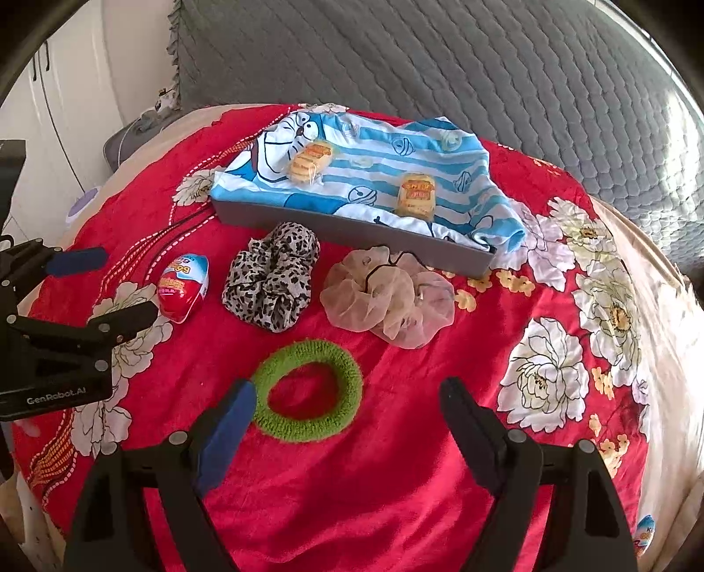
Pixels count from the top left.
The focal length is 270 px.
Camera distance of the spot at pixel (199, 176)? 0.322 m.
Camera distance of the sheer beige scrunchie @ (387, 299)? 0.171 m.
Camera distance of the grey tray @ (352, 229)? 0.241 m.
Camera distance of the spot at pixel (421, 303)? 0.194 m.
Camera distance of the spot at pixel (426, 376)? 0.193 m.
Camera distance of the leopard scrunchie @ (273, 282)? 0.209 m.
